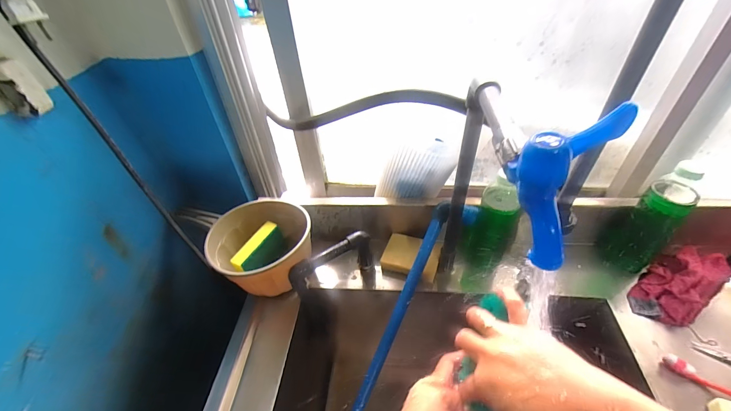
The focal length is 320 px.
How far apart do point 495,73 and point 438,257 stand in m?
0.334

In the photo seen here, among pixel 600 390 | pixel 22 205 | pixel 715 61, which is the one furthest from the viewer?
pixel 715 61

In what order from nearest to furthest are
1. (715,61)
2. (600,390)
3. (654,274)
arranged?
(600,390)
(715,61)
(654,274)

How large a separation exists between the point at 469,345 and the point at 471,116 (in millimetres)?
252

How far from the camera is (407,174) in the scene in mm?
561

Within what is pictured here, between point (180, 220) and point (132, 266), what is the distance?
11.5 cm

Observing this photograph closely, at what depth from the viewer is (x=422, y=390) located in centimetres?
32.6

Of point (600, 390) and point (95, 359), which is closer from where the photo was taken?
point (600, 390)

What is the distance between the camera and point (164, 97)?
1.706 ft

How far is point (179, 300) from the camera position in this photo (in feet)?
2.037

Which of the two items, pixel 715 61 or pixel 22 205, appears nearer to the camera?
pixel 22 205

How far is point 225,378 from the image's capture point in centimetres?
48.4

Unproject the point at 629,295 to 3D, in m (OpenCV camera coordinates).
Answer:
(0.439, 0.150, 0.536)

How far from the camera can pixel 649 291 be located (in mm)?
522

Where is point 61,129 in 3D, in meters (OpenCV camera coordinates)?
(-0.386, -0.096, 0.409)

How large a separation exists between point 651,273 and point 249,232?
725 mm

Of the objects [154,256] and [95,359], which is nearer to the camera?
[95,359]

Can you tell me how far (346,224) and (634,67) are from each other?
475mm

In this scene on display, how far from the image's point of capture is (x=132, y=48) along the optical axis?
517 millimetres

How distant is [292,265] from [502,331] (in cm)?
32.8

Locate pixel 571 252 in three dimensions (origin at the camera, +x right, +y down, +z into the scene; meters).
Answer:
(0.405, 0.092, 0.634)

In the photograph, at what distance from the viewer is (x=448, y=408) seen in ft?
1.028

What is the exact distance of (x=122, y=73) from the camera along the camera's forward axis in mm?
475
